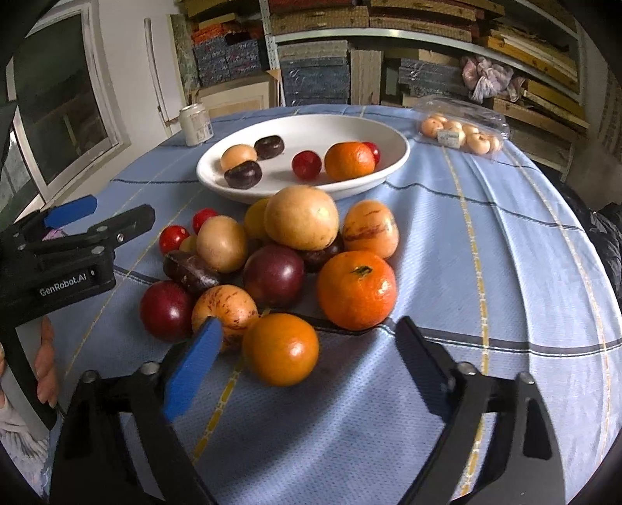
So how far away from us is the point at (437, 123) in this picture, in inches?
It's roughly 12.9 inches from the lens.
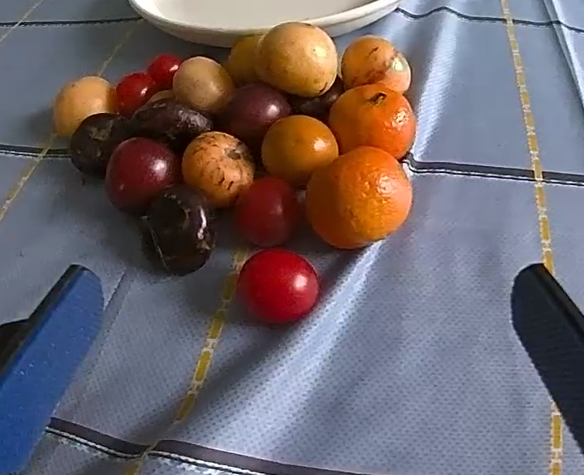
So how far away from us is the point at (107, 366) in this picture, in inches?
It's roughly 8.2 inches from the lens.
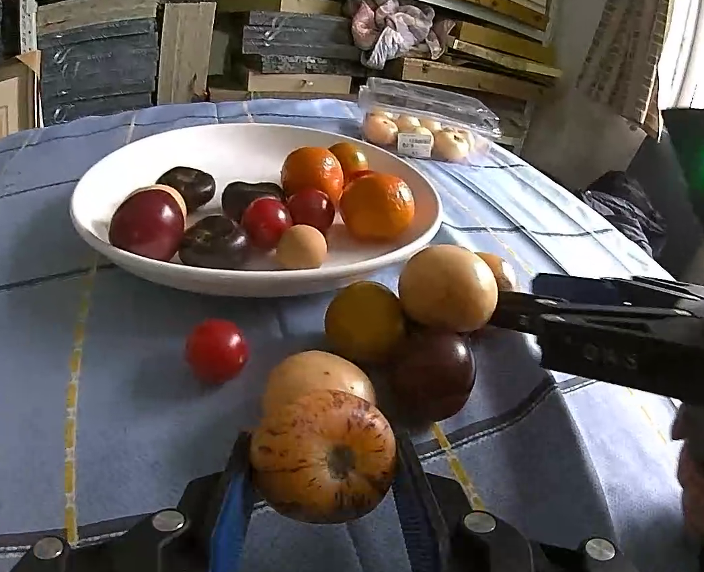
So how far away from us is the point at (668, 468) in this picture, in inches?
It's roughly 6.7 inches from the lens.
